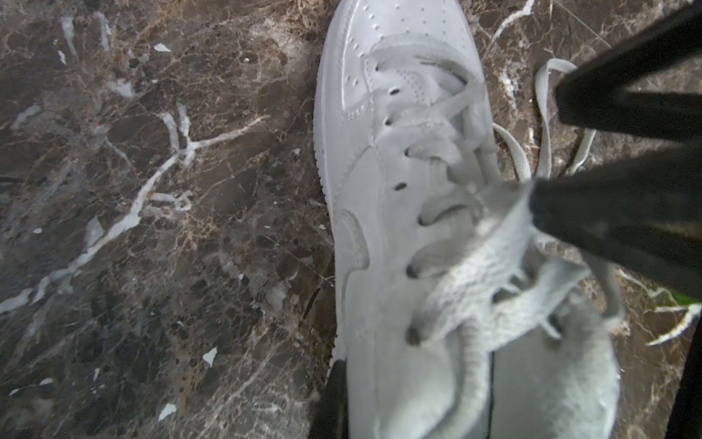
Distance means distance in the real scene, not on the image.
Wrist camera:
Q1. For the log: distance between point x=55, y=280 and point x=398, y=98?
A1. It's about 18.0 centimeters.

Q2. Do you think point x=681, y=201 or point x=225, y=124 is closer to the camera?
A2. Point x=681, y=201.

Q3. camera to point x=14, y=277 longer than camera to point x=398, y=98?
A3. Yes

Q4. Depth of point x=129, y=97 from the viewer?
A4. That's 16.6 centimeters.

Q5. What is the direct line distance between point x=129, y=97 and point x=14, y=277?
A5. It comes to 9.9 centimeters.

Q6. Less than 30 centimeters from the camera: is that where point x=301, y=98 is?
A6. Yes

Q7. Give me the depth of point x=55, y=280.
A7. 15.0 centimeters.

